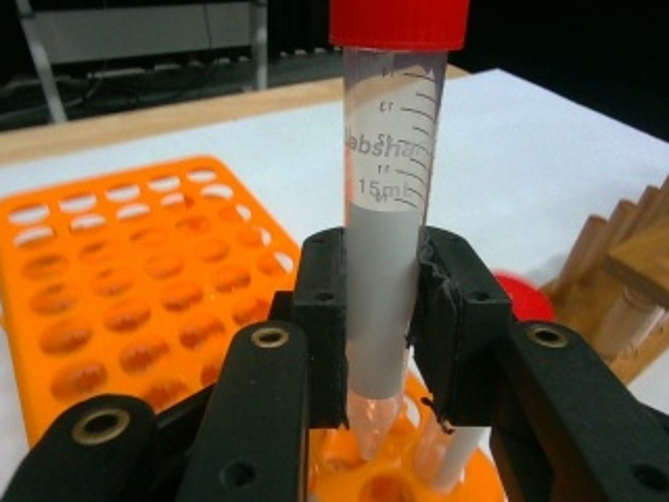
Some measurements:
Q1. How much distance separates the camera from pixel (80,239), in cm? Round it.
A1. I'd estimate 21 cm.

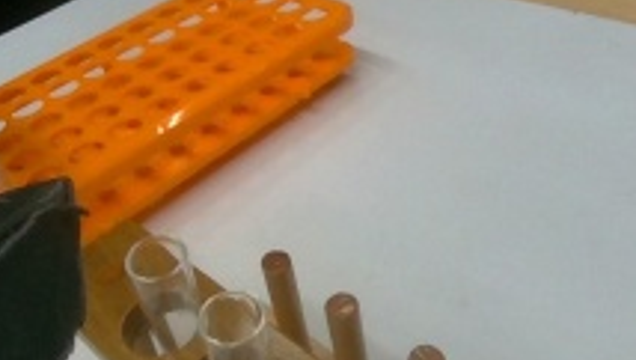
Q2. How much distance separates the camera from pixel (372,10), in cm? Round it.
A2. I'd estimate 47 cm.

